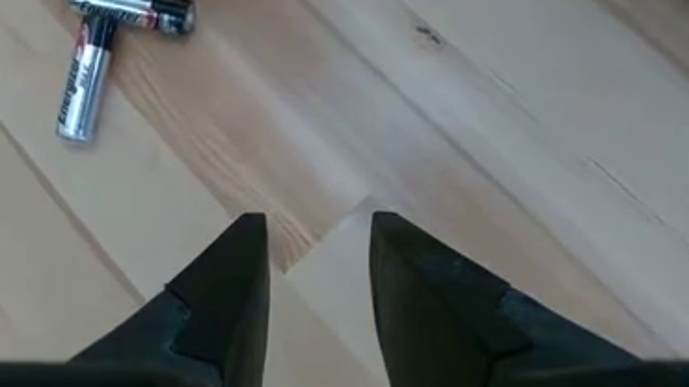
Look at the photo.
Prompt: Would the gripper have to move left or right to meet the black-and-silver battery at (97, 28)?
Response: left

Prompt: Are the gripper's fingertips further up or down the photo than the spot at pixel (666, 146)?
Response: down

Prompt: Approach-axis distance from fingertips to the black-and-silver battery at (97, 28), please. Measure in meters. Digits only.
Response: 0.138

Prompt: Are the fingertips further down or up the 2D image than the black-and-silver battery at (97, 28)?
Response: down

